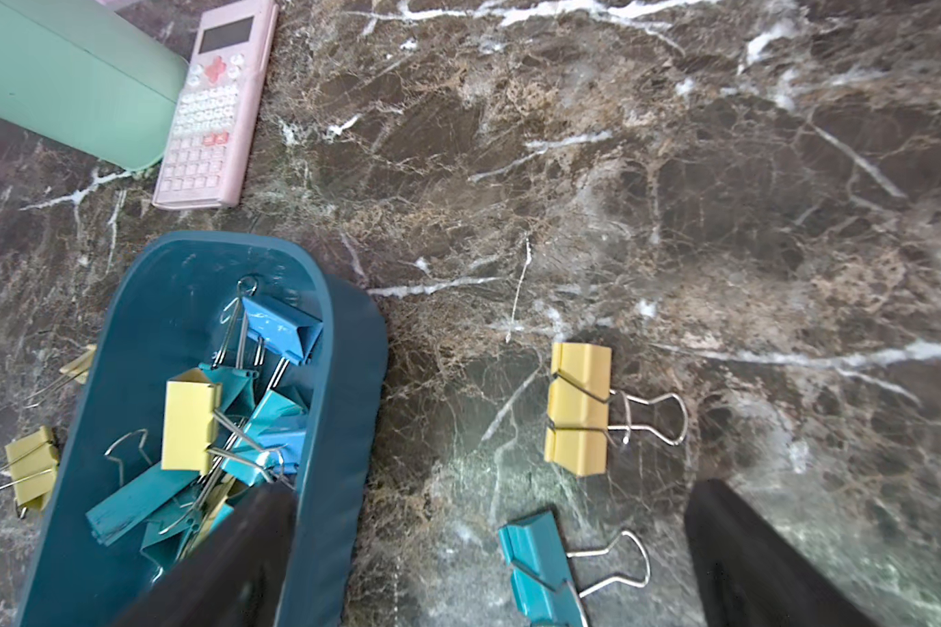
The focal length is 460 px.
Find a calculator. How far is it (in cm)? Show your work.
Pixel: (216, 108)
Edges: (194, 208), (239, 1)
Span in the image = sqrt((239 - 194)^2 + (208 - 1)^2) = 212 px
Actual span: about 16.4 cm
Depth = focal length * actual span / span in the image = 460 * 16.4 / 212 = 35.6 cm
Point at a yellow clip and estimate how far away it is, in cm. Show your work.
Pixel: (578, 405)
Edges: (547, 407), (608, 411)
Span in the image = sqrt((608 - 547)^2 + (411 - 407)^2) = 61 px
Actual span: about 2.7 cm
Depth = focal length * actual span / span in the image = 460 * 2.7 / 61 = 20.4 cm
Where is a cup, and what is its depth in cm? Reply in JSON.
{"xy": [18, 43], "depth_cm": 29.3}
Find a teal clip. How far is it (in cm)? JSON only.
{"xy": [541, 576], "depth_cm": 18.7}
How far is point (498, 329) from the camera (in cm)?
24.1
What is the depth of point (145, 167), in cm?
39.7
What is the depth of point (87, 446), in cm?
25.5
